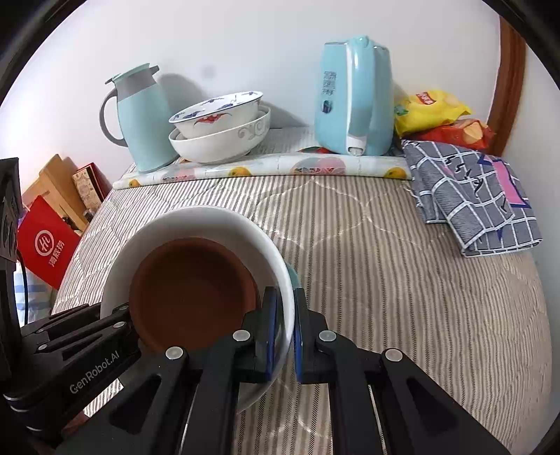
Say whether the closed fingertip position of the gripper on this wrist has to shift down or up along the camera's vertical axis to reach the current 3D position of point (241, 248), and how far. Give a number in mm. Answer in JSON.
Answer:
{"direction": "up", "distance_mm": 31}

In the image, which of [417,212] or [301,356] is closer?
[301,356]

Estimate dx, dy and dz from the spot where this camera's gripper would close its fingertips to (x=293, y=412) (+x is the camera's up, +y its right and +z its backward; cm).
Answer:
(-11.7, 0.7, -1.6)

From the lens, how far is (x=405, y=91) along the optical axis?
33.7 cm

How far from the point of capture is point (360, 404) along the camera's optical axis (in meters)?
0.04

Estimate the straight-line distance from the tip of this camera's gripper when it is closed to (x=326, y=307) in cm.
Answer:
9.1

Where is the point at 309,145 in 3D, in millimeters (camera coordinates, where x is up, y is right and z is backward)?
(177, 48, -382)

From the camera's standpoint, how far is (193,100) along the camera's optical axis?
0.40 metres

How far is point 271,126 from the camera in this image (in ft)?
1.48

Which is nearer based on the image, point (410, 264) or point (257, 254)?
point (257, 254)

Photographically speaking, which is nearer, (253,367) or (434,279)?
(253,367)

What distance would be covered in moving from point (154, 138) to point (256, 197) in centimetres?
27.2

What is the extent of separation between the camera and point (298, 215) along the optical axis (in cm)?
27.9

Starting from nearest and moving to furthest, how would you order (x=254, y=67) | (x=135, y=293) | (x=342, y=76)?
(x=135, y=293)
(x=342, y=76)
(x=254, y=67)

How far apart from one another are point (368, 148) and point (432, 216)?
0.15 meters

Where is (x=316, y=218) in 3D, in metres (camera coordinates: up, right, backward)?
(0.026, 0.041, -0.274)

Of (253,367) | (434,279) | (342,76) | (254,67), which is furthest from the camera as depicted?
(254,67)

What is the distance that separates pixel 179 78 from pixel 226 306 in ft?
1.67

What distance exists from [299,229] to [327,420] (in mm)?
215

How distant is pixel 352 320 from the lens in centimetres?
19.3

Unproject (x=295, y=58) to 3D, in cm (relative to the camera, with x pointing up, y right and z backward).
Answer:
(36.2, 2.3, -32.1)

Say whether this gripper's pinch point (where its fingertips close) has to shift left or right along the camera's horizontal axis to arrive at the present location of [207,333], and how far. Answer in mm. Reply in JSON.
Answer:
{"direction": "left", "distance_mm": 44}

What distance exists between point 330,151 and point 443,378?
0.38 metres

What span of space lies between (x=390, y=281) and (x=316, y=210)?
13.1 cm

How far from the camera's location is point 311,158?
307 mm

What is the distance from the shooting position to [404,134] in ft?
1.07

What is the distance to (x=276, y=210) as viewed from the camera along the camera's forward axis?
0.944 feet
